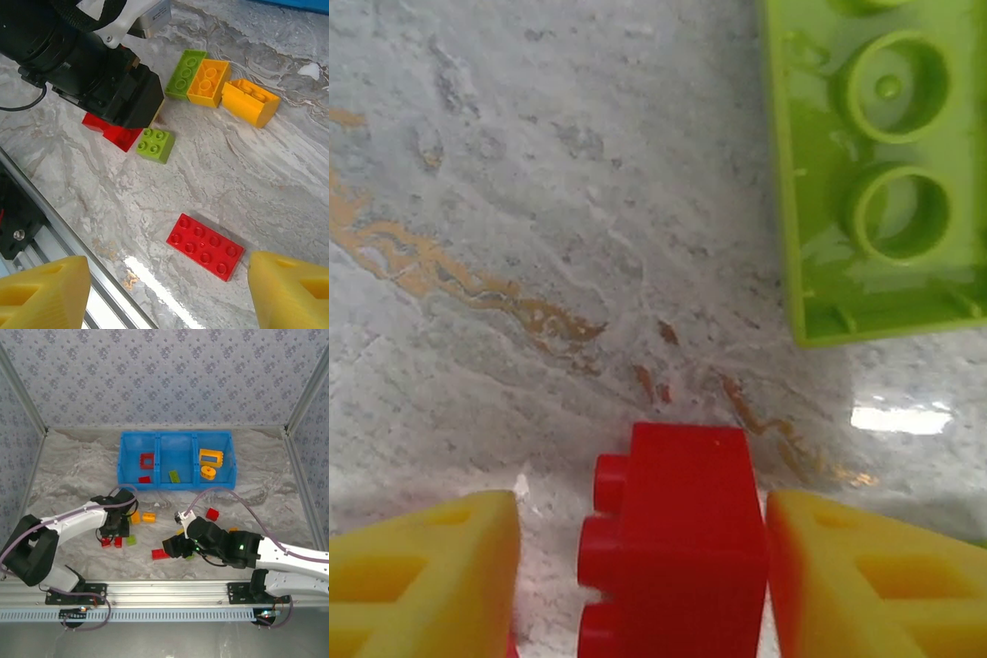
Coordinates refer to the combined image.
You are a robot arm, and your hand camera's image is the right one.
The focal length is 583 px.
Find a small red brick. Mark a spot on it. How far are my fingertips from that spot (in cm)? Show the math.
Where the fingertips would meet: at (640, 522), depth ≈ 9.3 cm
Small red brick: at (672, 532), depth ≈ 7.3 cm
Ahead = object depth - fingertip depth = 7.3 - 9.3 = -2.0 cm
Right of the fingertips ≈ 0.4 cm
Down from the fingertips ≈ -0.6 cm
Straight-line distance = sqrt(ahead^2 + right^2 + down^2) = sqrt((-2.0)^2 + 0.4^2 + (-0.6)^2) = 2.1 cm
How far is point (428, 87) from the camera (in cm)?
8.5
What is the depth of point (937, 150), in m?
0.074
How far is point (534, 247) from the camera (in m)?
0.092
